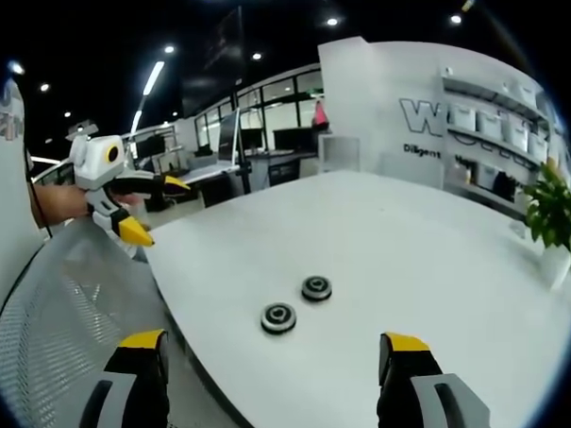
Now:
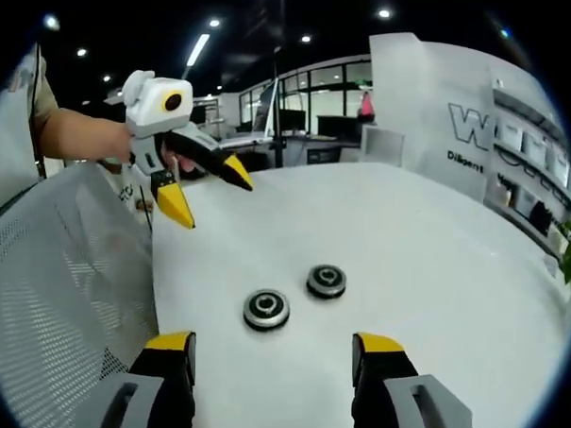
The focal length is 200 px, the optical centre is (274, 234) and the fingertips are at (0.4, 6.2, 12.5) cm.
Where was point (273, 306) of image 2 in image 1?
[283, 314]
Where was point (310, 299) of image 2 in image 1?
[307, 303]
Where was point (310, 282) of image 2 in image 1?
[304, 291]
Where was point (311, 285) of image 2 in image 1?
[306, 293]
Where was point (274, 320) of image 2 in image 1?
[287, 324]
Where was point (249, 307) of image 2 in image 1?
[265, 317]
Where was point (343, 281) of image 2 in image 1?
[329, 286]
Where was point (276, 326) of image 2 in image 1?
[288, 328]
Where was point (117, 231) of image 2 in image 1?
[126, 274]
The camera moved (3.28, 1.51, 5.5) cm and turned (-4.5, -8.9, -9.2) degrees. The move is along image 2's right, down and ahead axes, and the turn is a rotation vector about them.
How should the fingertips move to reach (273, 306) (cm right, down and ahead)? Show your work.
Same point in image 1: (283, 314)
Lens distortion: small
Corrected for the turn = (283, 314) rotated by (4.5, 8.9, 9.2) degrees = (302, 300)
Parallax in x = 302 - 273 = 29 px
Pixels from centre = 302 - 274 = 28 px
Depth = (focal length · move right - pixels from centre · move ahead) / parallax = (200 · 3.28 - 28 · 5.5) / 29 = (656 - 154) / 29 = 502 / 29 = 17.3 cm
Right of the camera ≈ -0.1 cm
Down from the camera ≈ 6.5 cm
Offset = (right, down, depth) - fingertips = (-0.1, 6.5, 17.3) - (0.4, 6.2, 12.5) = (-0.5, 0.3, 4.8) cm
Between the fingers? no
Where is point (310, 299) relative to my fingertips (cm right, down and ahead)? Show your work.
Same point in image 1: (307, 303)
Lens distortion: small
Corrected for the turn = (307, 303) rotated by (4.5, 8.9, 9.2) degrees = (328, 295)
Parallax in x = 328 - 310 = 18 px
Pixels from centre = 328 - 274 = 54 px
Depth = (focal length · move right - pixels from centre · move ahead) / parallax = (200 · 3.28 - 54 · 5.5) / 18 = (656 - 297) / 18 = 359 / 18 = 19.9 cm
Right of the camera ≈ 3.7 cm
Down from the camera ≈ 6.7 cm
Offset = (right, down, depth) - fingertips = (3.7, 6.7, 19.9) - (0.4, 6.2, 12.5) = (3.3, 0.5, 7.4) cm
Between the fingers? no
